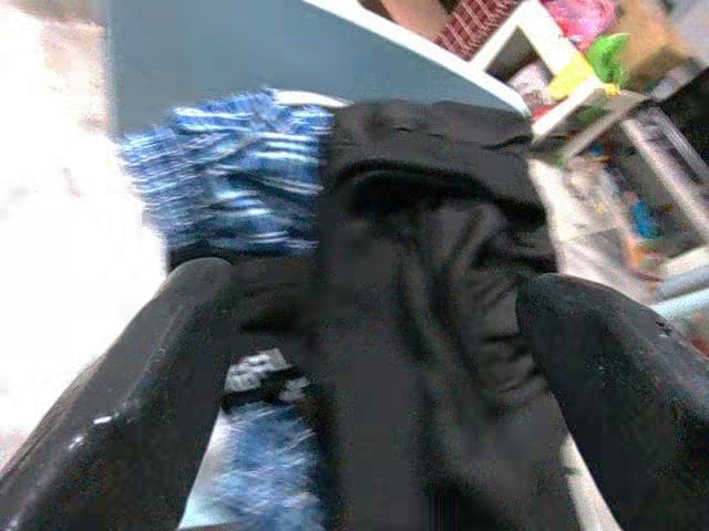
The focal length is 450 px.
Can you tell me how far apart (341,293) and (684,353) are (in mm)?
166

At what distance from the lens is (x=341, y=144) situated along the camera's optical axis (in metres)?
0.248

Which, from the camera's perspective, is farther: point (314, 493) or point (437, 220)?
point (437, 220)

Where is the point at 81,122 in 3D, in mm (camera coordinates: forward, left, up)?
(903, 557, 292)

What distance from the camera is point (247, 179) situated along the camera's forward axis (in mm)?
242

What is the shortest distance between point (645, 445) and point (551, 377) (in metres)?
0.027

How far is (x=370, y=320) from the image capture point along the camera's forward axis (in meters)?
0.215

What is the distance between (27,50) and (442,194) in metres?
1.063

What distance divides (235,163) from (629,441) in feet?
0.725

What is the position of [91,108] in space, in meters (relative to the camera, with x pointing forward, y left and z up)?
(0.930, 0.553, 0.328)

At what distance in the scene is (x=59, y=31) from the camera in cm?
97.6

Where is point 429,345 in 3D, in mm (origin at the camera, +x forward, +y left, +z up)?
(213, -34, -38)

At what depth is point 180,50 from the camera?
32.3 centimetres

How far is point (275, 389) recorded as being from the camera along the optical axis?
230mm

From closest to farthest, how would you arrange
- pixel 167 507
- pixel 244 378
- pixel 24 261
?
1. pixel 167 507
2. pixel 244 378
3. pixel 24 261

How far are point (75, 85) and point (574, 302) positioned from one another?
1127 millimetres

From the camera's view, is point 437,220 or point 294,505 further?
point 437,220

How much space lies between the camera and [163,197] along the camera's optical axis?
0.239 meters

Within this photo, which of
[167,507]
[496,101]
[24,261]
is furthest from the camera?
[24,261]

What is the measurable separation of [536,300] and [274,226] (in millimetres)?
172

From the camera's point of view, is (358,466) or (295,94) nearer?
(358,466)

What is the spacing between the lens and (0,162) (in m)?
0.787

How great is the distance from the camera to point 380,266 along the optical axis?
226 millimetres
